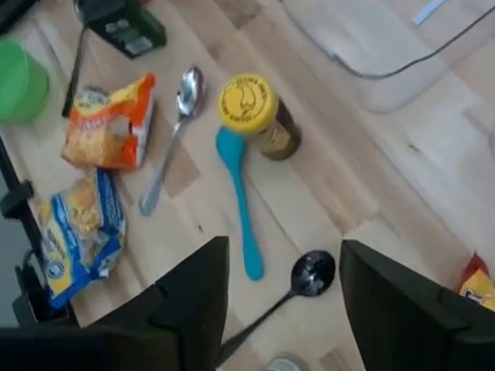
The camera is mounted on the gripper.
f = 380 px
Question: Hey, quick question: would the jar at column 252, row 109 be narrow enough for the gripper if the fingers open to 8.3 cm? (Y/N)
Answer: Y.

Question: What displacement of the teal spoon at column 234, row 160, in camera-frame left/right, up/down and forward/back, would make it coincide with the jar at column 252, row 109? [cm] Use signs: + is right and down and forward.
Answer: (1.9, -3.2, -10.4)

